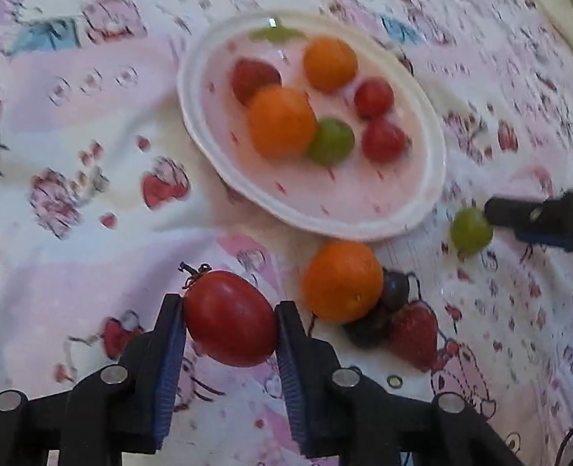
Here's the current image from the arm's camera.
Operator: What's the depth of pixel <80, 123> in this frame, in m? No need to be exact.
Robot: 0.18
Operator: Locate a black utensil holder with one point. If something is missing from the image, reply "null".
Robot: null
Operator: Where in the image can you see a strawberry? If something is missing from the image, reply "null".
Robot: <414, 333>
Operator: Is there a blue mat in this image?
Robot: No.
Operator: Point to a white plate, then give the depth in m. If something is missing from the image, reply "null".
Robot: <424, 206>, 0.22 m
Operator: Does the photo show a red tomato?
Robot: Yes.
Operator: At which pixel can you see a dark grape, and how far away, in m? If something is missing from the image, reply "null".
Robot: <394, 286>, 0.20 m
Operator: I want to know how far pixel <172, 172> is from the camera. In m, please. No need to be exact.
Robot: 0.19
